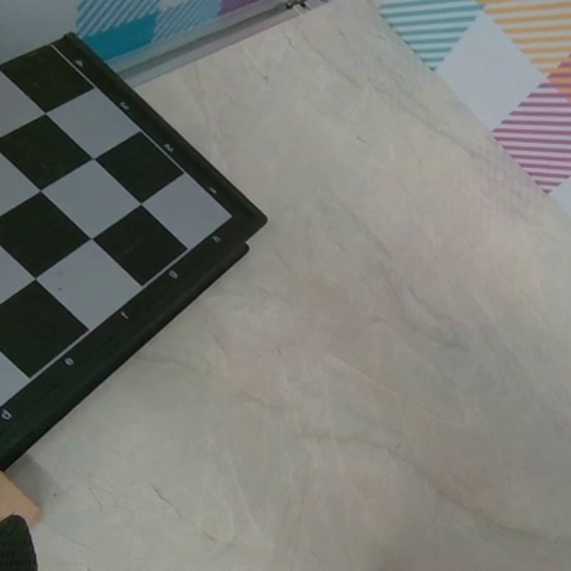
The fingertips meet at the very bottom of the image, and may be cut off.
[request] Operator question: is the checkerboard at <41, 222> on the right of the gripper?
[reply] No.
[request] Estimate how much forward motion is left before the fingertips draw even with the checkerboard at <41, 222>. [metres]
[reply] 0.237 metres.
